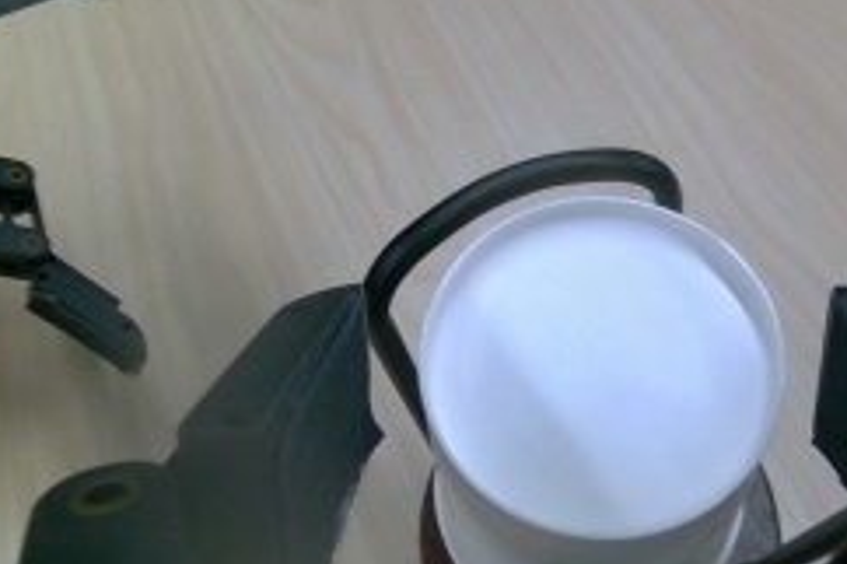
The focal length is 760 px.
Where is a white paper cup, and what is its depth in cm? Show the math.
Location: (603, 369)
Opposite edges: (432, 423), (771, 423)
Apparent size = 771 − 432 = 339 px
True size ≈ 5.1 cm
Distance from the camera = focal length × true size ÷ apparent size = 760 × 5.1 ÷ 339 = 11.4 cm
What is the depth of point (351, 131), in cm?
31.7
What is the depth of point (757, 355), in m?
0.12
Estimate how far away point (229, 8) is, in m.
0.35
